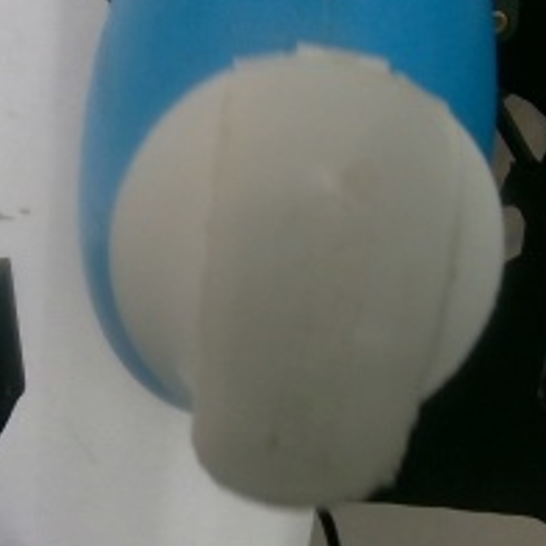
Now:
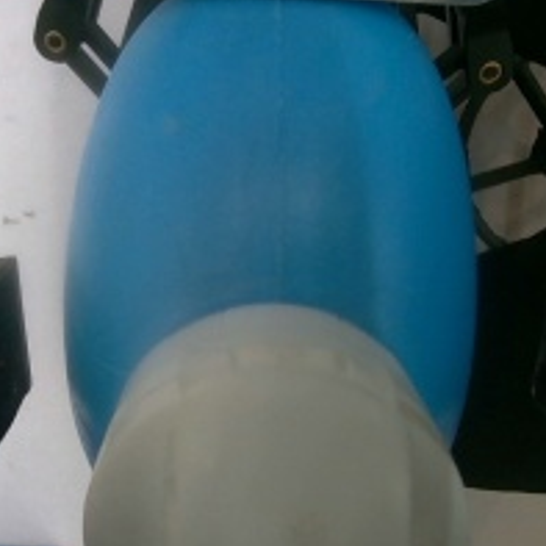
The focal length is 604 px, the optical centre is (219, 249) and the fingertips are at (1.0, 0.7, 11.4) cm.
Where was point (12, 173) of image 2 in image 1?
[9, 168]
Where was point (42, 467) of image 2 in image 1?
[17, 473]
